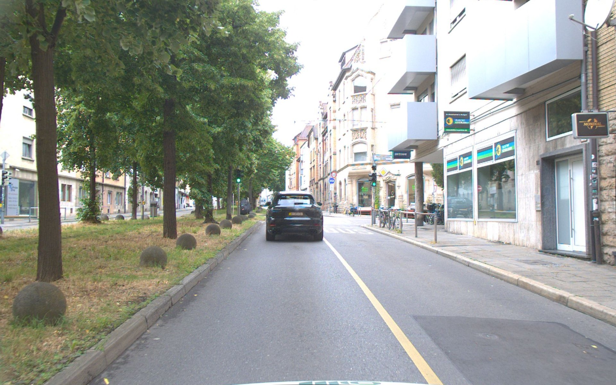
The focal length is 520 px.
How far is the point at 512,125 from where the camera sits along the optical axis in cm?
1581

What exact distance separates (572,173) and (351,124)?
40.9 meters

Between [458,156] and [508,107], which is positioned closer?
[508,107]

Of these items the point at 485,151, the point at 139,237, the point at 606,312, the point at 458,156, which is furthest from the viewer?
the point at 458,156

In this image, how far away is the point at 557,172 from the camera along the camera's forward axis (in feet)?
44.7

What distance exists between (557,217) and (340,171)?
151 ft

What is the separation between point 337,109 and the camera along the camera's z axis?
204ft

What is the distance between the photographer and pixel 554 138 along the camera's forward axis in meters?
13.4

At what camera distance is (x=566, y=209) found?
526 inches

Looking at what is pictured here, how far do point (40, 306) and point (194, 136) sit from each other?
32.4 feet

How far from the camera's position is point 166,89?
1374 cm

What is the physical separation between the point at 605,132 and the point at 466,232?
9.78 meters

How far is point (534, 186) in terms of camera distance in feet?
47.3

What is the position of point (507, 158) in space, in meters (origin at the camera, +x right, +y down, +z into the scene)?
(6.07, -0.92, 16.15)

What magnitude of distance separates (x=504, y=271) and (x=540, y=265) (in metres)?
1.18

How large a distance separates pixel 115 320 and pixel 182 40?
12.0 feet

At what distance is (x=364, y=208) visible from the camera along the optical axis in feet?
174

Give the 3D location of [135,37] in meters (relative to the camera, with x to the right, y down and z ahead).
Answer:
(-2.40, -1.96, 7.01)

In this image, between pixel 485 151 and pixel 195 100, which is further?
pixel 485 151

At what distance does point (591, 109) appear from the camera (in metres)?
11.4

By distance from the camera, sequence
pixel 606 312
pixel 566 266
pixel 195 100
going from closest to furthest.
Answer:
pixel 606 312 < pixel 566 266 < pixel 195 100

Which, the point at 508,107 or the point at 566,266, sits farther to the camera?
the point at 508,107

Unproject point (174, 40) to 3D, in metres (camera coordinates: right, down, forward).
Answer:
(-1.93, -1.96, 7.18)
